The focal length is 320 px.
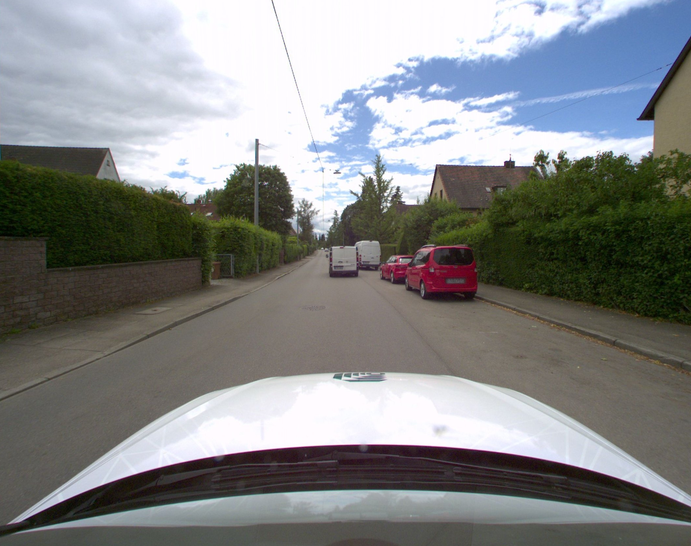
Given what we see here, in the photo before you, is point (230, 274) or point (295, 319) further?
point (230, 274)

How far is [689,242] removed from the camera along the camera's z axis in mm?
5274

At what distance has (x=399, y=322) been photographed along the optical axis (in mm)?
6760

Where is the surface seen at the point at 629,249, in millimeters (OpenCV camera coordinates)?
(5869, -493, 6349)

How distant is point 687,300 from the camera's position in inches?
218

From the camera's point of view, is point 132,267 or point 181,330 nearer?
point 181,330

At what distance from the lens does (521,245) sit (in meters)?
10.4

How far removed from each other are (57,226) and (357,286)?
1014 centimetres

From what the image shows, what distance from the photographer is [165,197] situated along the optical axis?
445 inches

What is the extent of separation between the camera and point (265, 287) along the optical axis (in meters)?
15.0

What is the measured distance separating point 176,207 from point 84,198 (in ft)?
12.8

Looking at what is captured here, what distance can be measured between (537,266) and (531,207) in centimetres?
183

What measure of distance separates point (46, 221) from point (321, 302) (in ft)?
21.1

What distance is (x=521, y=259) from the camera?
10.5 metres

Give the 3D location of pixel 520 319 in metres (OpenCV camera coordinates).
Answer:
(3.85, 1.00, 6.92)

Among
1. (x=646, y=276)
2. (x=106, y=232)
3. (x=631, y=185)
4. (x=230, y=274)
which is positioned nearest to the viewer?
(x=646, y=276)

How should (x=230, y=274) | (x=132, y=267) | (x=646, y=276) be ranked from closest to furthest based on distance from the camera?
(x=646, y=276), (x=132, y=267), (x=230, y=274)

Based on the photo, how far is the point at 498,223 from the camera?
1163cm

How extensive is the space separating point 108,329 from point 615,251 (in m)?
10.7

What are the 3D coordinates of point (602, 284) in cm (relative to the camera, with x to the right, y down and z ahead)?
(612, 27, 740)

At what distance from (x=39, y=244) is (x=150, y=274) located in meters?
3.43

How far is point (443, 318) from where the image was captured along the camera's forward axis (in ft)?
23.3

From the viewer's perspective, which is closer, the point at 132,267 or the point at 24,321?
the point at 24,321
